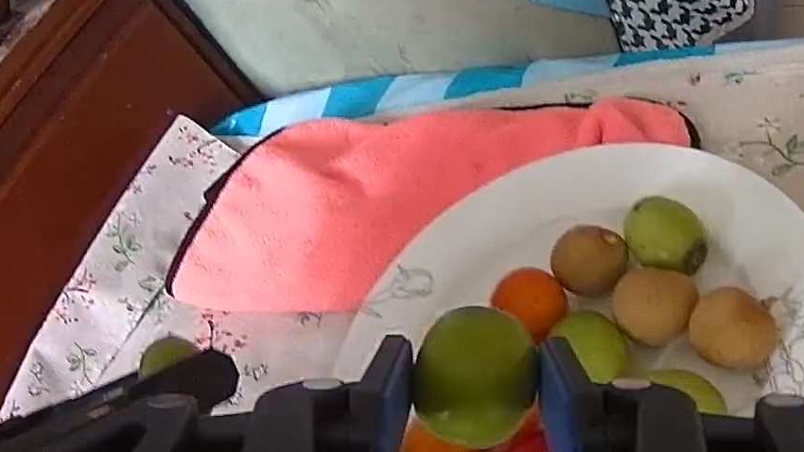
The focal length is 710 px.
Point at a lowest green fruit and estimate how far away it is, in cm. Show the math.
Position in the image: (478, 360)
Edges: (457, 443), (495, 309)
Size in the image = √((495 - 457)² + (443 - 309)²) = 139 px
Real size ≈ 2.7 cm
Distance from the camera = focal length · real size / size in the image = 710 · 2.7 / 139 = 13.8 cm
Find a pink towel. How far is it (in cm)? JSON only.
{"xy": [320, 206], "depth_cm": 36.0}
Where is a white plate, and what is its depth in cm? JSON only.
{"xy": [766, 250], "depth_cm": 23.9}
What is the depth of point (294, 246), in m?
0.36
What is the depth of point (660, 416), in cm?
8.7
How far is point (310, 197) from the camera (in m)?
0.37
